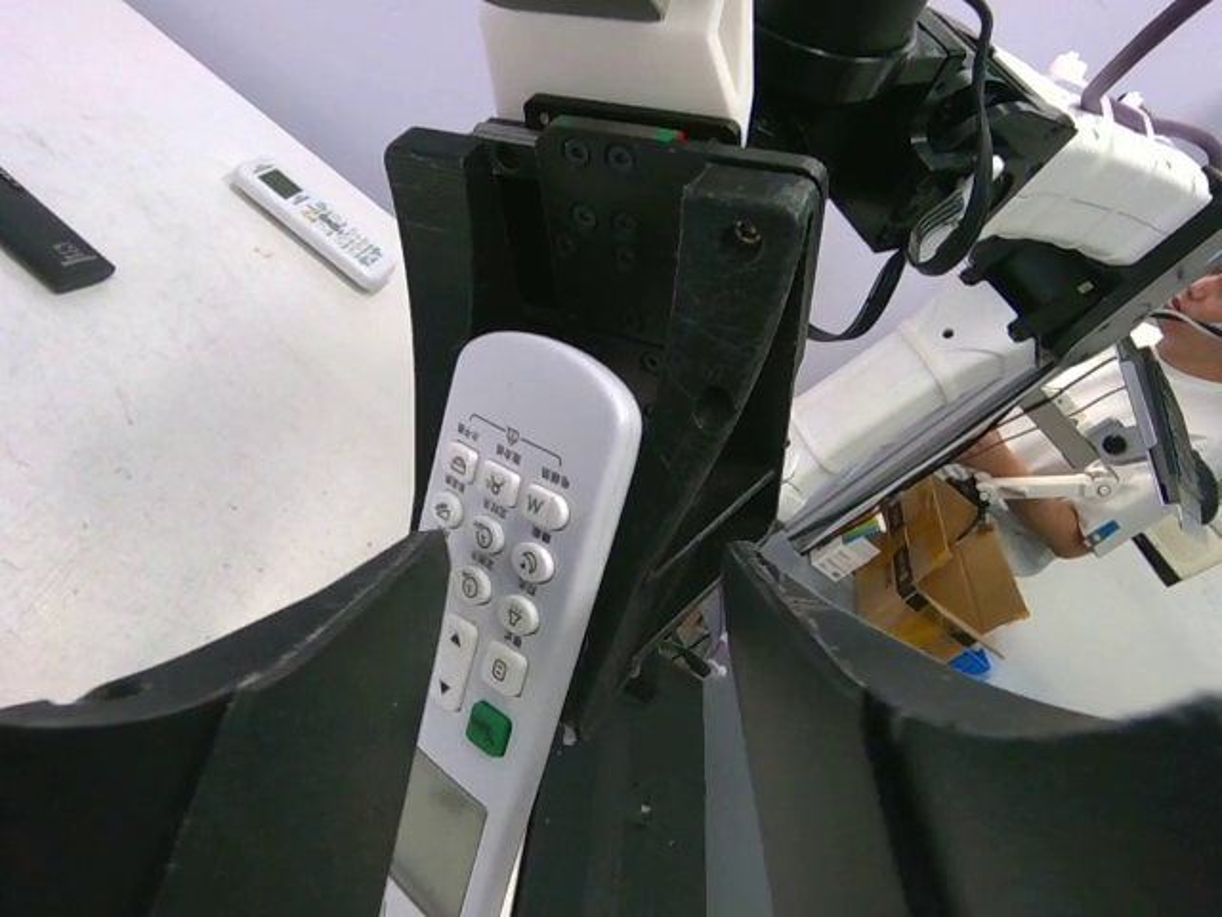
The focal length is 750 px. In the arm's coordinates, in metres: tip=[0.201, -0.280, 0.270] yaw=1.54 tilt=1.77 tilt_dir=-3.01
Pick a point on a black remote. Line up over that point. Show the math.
Black remote: at (35, 237)
Spot straight below the gripper: (506, 621)
Error right in the image: about -0.216 m
Error up in the image: about 0.287 m
Image right, in the arm's axes = (cos(yaw), sin(yaw)) = (cos(1.54), sin(1.54)) = (0.031, 1.000)
Image up, in the arm's axes = (-sin(yaw), cos(yaw)) = (-1.000, 0.031)
Move = error right * image right + error up * image up = -0.216 * (0.031, 1.000) + 0.287 * (-1.000, 0.031) = (-0.294, -0.207) m
New position = tip + move = (0.201, -0.280) + (-0.294, -0.207) = (-0.093, -0.487) m
Distance to move = sqrt((-0.294)^2 + (-0.207)^2) = 0.360 m
Lined up already (within 0.02 m)? 0.360 >= 0.02, so no
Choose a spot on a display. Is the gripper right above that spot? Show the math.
Display: at (443, 816)
Spot straight below the gripper: (506, 621)
Error right in the image: about 0.019 m (as if seen from straight overhead; perspective puts the point's pixel left of the landing spot)
Error up in the image: about -0.017 m
Image right, in the arm's axes = (cos(yaw), sin(yaw)) = (cos(1.54), sin(1.54)) = (0.031, 1.000)
Image up, in the arm's axes = (-sin(yaw), cos(yaw)) = (-1.000, 0.031)
Move = error right * image right + error up * image up = 0.019 * (0.031, 1.000) + (-0.017) * (-1.000, 0.031) = (0.018, 0.018) m
New position = tip + move = (0.201, -0.280) + (0.018, 0.018) = (0.219, -0.262) m
Distance to move = sqrt(0.018^2 + 0.018^2) = 0.025 m
Lined up (within 0.02 m)? 0.025 >= 0.02, so no
